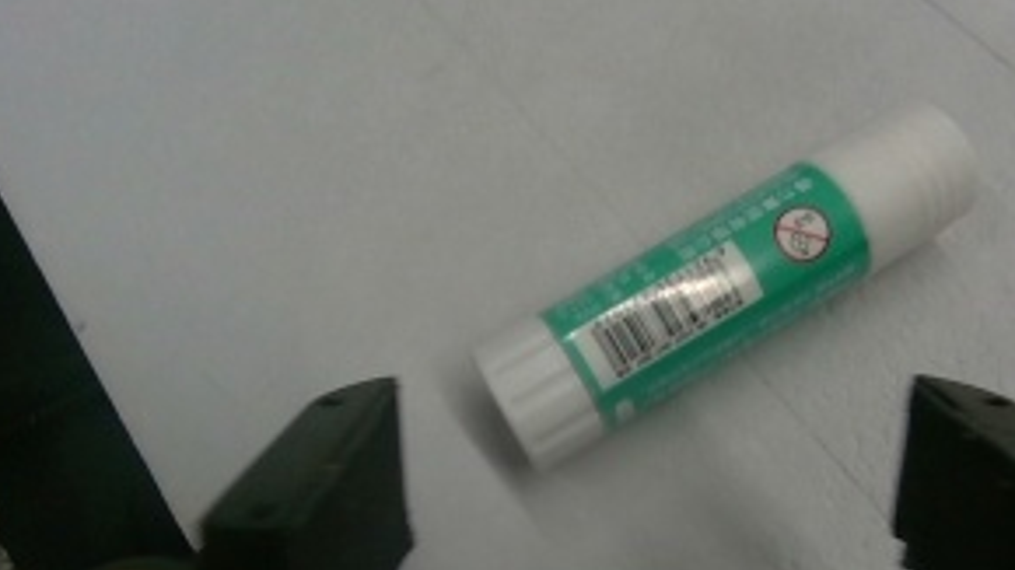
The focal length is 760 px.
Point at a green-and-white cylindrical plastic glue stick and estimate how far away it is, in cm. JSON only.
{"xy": [607, 354], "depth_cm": 12.9}
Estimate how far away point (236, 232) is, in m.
0.171
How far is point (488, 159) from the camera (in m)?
0.173
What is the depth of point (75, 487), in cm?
19.0
